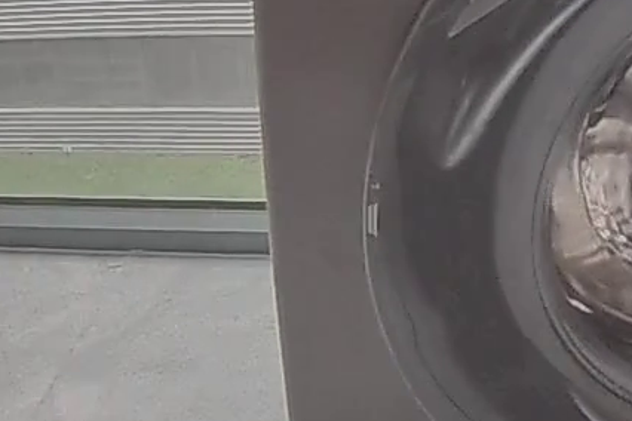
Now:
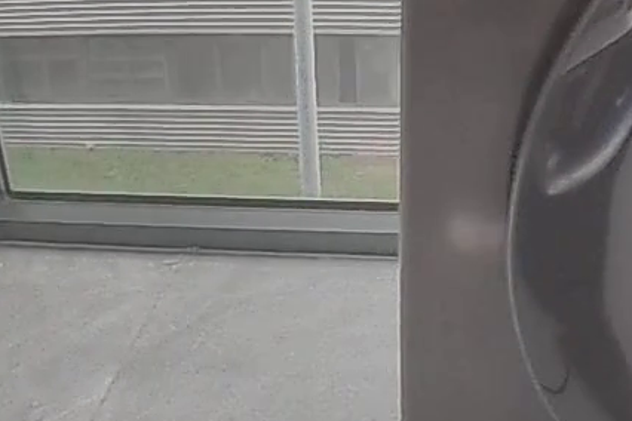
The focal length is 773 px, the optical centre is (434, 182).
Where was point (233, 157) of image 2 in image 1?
[178, 159]
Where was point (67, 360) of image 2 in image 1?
[9, 362]
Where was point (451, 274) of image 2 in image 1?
[319, 271]
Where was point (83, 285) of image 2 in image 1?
[29, 287]
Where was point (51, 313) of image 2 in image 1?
out of view
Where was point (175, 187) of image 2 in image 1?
[122, 189]
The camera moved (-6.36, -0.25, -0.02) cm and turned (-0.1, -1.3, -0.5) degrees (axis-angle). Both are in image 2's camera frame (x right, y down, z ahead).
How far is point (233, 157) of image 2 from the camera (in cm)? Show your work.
In image 1: (178, 159)
Lens distortion: too large to triangulate
Estimated depth: about 125.8 cm
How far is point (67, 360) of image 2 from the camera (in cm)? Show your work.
In image 1: (9, 362)
Lens distortion: too large to triangulate
Estimated depth: about 97.5 cm
